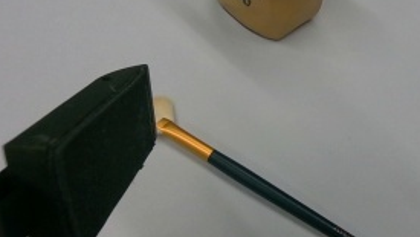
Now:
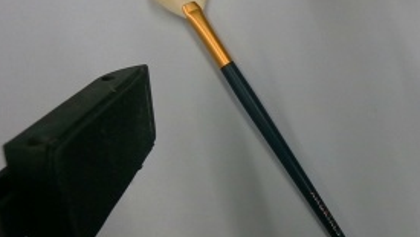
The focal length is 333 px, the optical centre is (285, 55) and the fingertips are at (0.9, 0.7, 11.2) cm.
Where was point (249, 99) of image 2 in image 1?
[241, 172]
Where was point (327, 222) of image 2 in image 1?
out of view
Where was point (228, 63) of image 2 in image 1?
[211, 152]
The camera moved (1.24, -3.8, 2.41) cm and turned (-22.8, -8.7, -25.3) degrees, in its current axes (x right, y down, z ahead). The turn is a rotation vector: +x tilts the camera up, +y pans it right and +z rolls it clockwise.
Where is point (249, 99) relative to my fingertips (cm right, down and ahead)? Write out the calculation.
Same point in image 1: (241, 172)
Lens distortion: small
Corrected for the turn = (241, 172) rotated by (22.8, 8.7, 25.3) degrees = (277, 21)
Shift in y = 21 − 99 = -78 px
Pixels from centre = 21 − 55 = -34 px
Depth = (focal length × move down − pixels from centre × move ahead) ÷ shift = (333 × (-3.8) − (-34) × 2.41) ÷ (-78) = (-1265.4 − (-81.94)) ÷ (-78) = -1183.46 ÷ (-78) = 15.2 cm
Right of the camera = (x − centre x) × depth ÷ focal length = (249 − 285) × 15.2 ÷ 333 = -1.6 cm
Down from the camera = (y − centre y) × depth ÷ focal length = (99 − 55) × 15.2 ÷ 333 = 2.0 cm
From the fingertips = (right, down, depth) − fingertips = (-1.6, 2.0, 15.2) − (0.9, 0.7, 11.2) = (-2.5, 1.3, 4.0) cm
If I closed now, would that point be between the fingertips? no
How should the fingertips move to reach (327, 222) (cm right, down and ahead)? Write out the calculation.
Same point in image 1: out of view, so can't triangulate
Depth by eye ≈ 15.2 cm
Right of the camera = (x − centre x) × depth ÷ focal length = (327 − 285) × 15.2 ÷ 333 = 1.9 cm
Down from the camera = (y − centre y) × depth ÷ focal length = (222 − 55) × 15.2 ÷ 333 = 7.6 cm
From the fingertips = (right, down, depth) − fingertips = (1.9, 7.6, 15.2) − (0.9, 0.7, 11.2) = (1.0, 6.9, 4.0) cm
If I closed now, would that point be between the fingertips? no
